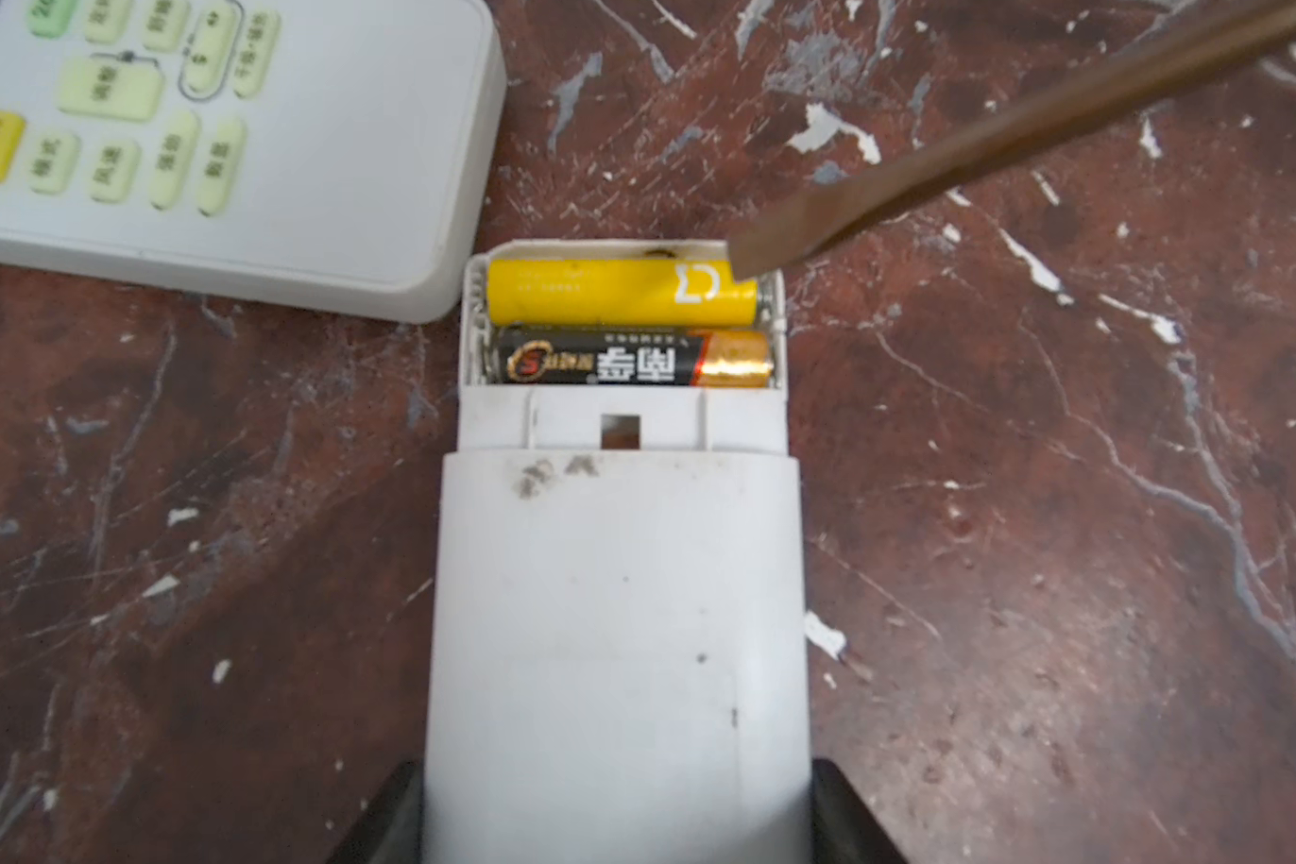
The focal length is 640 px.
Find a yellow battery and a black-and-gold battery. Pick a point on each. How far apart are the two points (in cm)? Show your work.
Yellow battery: at (647, 289), depth ≈ 9.8 cm
Black-and-gold battery: at (553, 356), depth ≈ 9.7 cm
Gap in the image plane ≈ 1.7 cm
Depth gap = 9.8 - 9.7 = 0.1 cm
Distance = √(gap in the image plane² + depth gap²) = √(1.7² + 0.1²) = 1.7 cm
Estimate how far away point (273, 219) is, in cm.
10.2
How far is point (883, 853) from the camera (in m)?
0.073
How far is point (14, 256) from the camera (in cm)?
10.9
